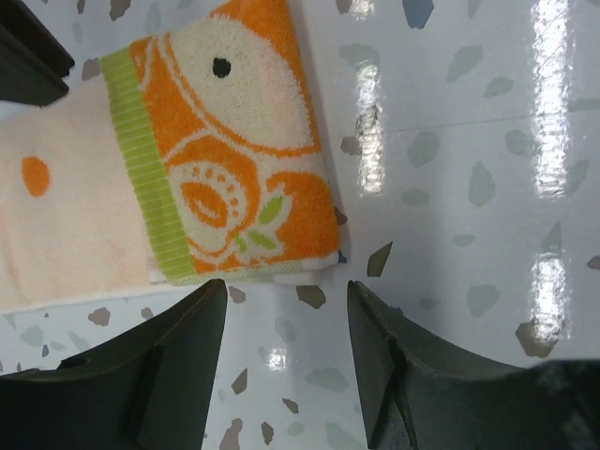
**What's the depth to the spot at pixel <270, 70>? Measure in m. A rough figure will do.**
About 0.15 m.

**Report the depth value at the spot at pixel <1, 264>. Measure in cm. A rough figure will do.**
About 26 cm.

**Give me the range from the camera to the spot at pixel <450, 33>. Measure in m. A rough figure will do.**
About 0.14 m.

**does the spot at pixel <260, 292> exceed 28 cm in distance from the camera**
No.

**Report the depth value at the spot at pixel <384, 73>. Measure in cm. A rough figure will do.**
About 15 cm.

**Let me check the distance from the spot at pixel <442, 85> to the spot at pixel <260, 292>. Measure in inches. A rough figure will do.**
About 5 in.

